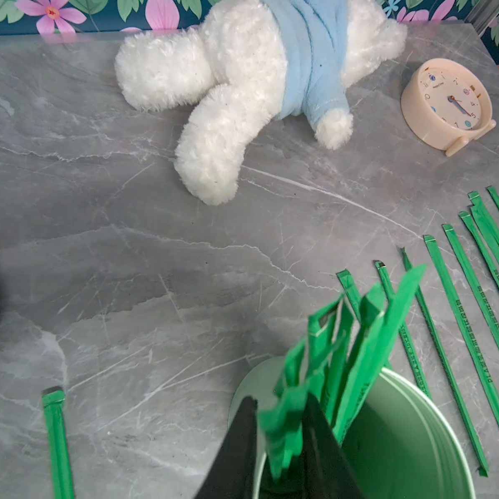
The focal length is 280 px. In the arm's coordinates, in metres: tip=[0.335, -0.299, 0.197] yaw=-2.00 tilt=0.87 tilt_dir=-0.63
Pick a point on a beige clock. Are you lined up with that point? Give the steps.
Beige clock: pixel (448, 111)
Going straight down, the gripper lands at: (284, 408)
Offset right in the picture: about 0.269 m
Offset up in the picture: about 0.329 m
Picture right, in the arm's axes = (cos(yaw), sin(yaw)) = (cos(-2.00), sin(-2.00)) = (-0.416, -0.909)
Picture up, in the arm's axes = (-sin(yaw), cos(yaw)) = (0.909, -0.416)
Move = offset right * picture right + offset up * picture up = 0.269 * (-0.416, -0.909) + 0.329 * (0.909, -0.416) = (0.187, -0.381) m
Goal = tip + move = (0.335, -0.299) + (0.187, -0.381) = (0.522, -0.680) m
Length of the move = sqrt(0.187^2 + (-0.381)^2) = 0.424 m
Lined up (within 0.02 m)? 0.424 >= 0.02, so no
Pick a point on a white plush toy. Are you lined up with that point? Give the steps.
White plush toy: pixel (243, 65)
Going straight down, the gripper lands at: (284, 408)
Offset right in the picture: about -0.020 m
Offset up in the picture: about 0.256 m
Picture right, in the arm's axes = (cos(yaw), sin(yaw)) = (cos(-2.00), sin(-2.00)) = (-0.416, -0.909)
Picture up, in the arm's axes = (-sin(yaw), cos(yaw)) = (0.909, -0.416)
Move = offset right * picture right + offset up * picture up = -0.020 * (-0.416, -0.909) + 0.256 * (0.909, -0.416) = (0.241, -0.088) m
Goal = tip + move = (0.335, -0.299) + (0.241, -0.088) = (0.576, -0.387) m
Length of the move = sqrt(0.241^2 + (-0.088)^2) = 0.257 m
Lined up (within 0.02 m)? 0.257 >= 0.02, so no
